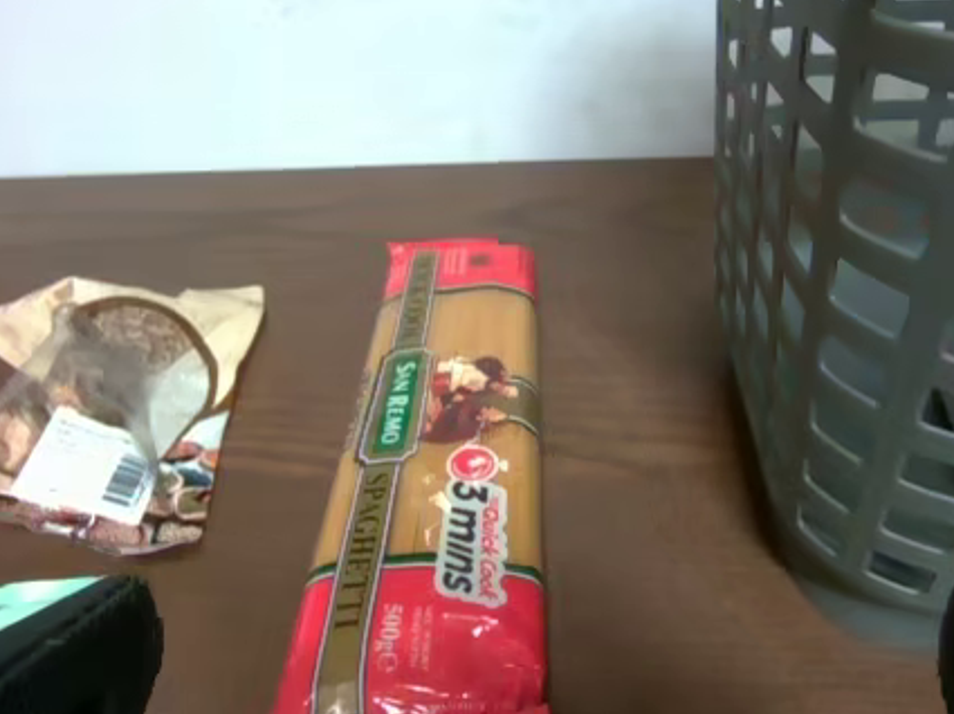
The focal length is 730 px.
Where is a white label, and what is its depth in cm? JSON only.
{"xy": [86, 472], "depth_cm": 30.6}
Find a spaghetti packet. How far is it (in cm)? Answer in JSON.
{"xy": [416, 670], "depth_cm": 22.5}
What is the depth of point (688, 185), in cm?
55.9
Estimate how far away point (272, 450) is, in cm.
35.1
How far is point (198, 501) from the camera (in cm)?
32.3
